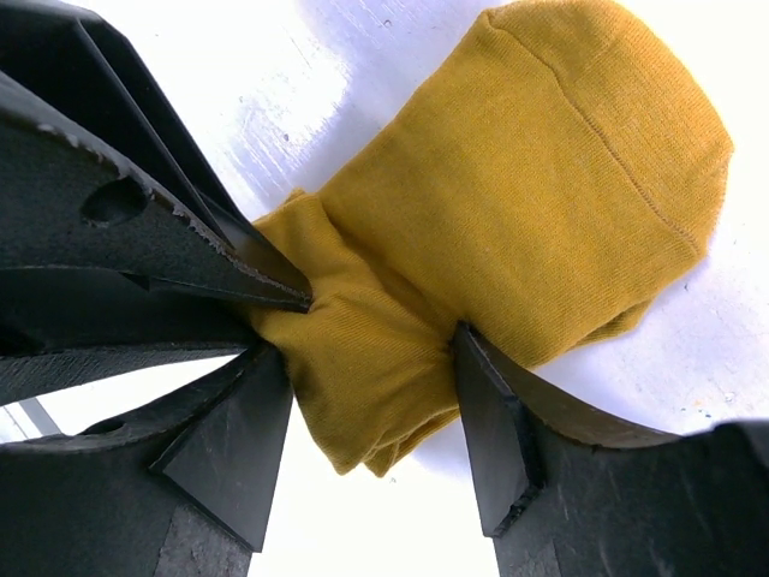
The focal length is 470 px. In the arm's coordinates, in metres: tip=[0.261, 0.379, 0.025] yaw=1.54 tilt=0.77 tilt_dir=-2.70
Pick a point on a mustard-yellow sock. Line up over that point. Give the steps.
Mustard-yellow sock: pixel (543, 185)
Going straight down, the gripper lands at: (377, 344)
Error right in the picture ≈ 0.047 m
Error up in the picture ≈ 0.049 m
Picture right, in the arm's axes = (cos(yaw), sin(yaw)) = (cos(1.54), sin(1.54)) = (0.031, 1.000)
Picture up, in the arm's axes = (-sin(yaw), cos(yaw)) = (-1.000, 0.031)
Move = error right × picture right + error up × picture up = 0.047 × (0.031, 1.000) + 0.049 × (-1.000, 0.031) = (-0.048, 0.049) m
New position = tip + move = (0.261, 0.379) + (-0.048, 0.049) = (0.213, 0.428) m
Length of the move = √((-0.048)² + 0.049²) = 0.069 m
Already lined up (within 0.02 m)? 0.069 ≥ 0.02, so no
